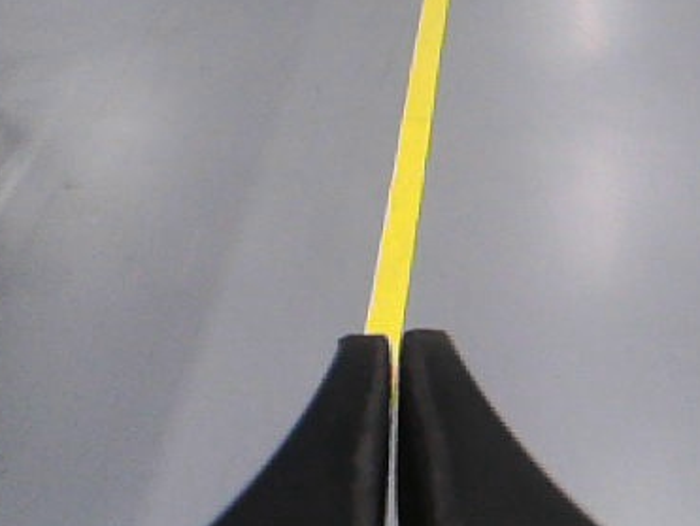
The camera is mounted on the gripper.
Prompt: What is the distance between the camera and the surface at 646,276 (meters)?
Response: 1.496 m from the camera.

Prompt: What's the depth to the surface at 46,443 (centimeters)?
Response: I'd say 128.4 cm.

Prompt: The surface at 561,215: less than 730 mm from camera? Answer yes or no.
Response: No

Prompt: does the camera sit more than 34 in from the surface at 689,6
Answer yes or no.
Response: Yes

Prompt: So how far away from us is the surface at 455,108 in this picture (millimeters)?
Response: Approximately 1798 mm.

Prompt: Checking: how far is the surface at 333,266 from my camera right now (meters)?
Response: I'd say 1.505 m.

